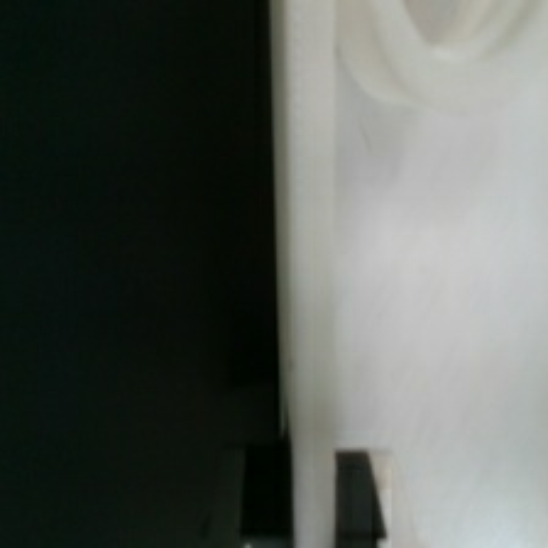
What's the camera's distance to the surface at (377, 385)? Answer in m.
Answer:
0.106
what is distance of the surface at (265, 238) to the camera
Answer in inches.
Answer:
3.8
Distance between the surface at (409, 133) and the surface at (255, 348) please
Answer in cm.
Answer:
4.9
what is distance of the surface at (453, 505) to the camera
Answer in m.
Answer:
0.114
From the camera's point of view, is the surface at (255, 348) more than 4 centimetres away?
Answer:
yep
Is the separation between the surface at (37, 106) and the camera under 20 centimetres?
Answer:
yep
